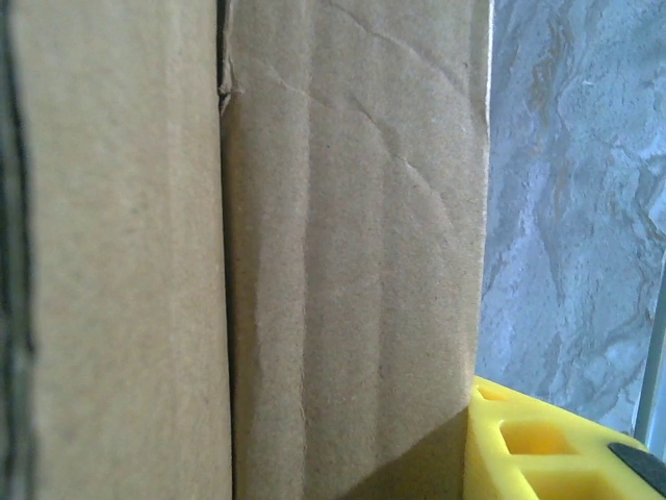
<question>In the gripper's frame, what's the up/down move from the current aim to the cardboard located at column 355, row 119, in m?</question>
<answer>up: 0.062</answer>
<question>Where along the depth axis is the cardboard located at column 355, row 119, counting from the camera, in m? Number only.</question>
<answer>0.065</answer>
